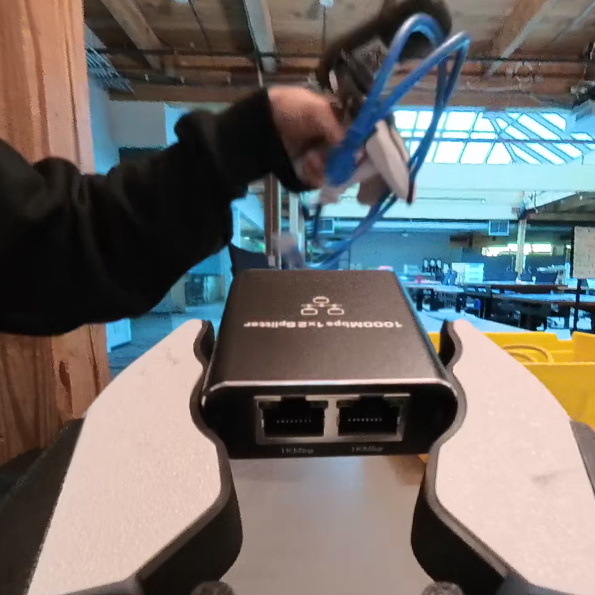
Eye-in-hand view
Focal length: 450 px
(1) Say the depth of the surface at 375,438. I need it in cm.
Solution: 9.6
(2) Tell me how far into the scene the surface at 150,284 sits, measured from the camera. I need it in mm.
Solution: 464
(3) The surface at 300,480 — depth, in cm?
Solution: 36.2
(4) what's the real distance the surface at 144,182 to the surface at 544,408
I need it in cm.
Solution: 42.4
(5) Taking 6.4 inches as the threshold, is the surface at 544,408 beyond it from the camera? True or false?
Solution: false
